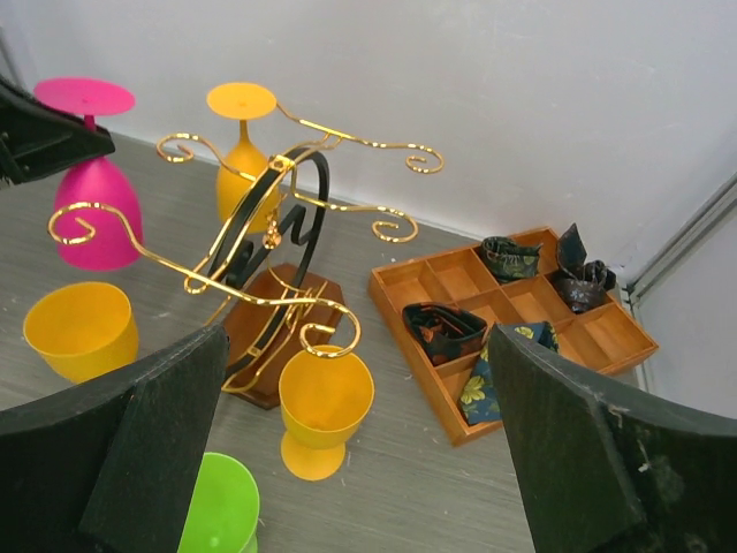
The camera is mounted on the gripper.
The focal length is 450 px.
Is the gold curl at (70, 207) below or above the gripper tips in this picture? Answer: Above.
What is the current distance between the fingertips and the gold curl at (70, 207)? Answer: 0.396 m.
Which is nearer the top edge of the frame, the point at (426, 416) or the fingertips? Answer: The fingertips.
